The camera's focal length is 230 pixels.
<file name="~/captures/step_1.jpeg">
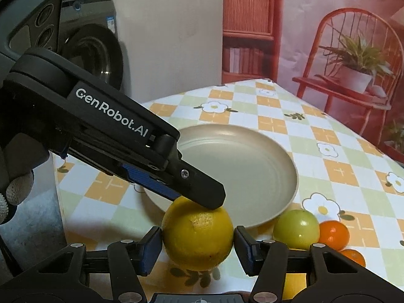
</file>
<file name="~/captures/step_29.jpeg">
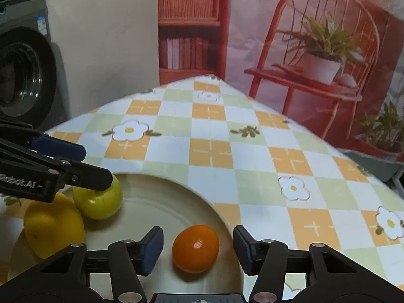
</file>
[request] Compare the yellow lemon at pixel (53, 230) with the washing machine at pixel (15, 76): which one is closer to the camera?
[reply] The yellow lemon
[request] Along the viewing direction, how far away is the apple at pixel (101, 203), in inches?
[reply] Roughly 7.1 inches
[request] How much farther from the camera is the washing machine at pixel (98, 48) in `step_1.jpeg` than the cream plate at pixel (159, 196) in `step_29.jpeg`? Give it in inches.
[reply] 29.4 inches
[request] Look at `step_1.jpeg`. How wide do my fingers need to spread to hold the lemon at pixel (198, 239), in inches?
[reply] Roughly 1.8 inches
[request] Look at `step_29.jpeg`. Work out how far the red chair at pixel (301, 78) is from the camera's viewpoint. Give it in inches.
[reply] Roughly 25.8 inches
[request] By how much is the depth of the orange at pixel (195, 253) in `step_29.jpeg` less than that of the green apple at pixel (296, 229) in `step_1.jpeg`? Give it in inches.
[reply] 1.3 inches
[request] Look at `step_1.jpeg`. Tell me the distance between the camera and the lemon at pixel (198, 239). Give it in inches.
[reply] Roughly 5.0 inches
